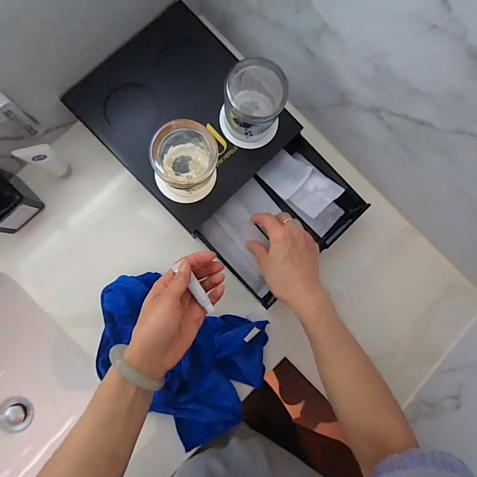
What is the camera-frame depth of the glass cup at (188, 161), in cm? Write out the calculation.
Edge pixels: (183, 119), (183, 203)
Actual size across the line of sight ≈ 10.8 cm
Apparent size = 203 - 119 = 84 px
Focal length ≈ 320 px
Distance = focal length * actual size / apparent size = 320 * 10.8 / 84 = 41.1 cm
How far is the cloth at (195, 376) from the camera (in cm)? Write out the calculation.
Edge pixels: (104, 288), (241, 420)
Actual size across the line of sight ≈ 28.4 cm
Apparent size = sqrt((241 - 104)^2 + (420 - 288)^2) = 190 px
Distance = focal length * actual size / apparent size = 320 * 28.4 / 190 = 47.8 cm
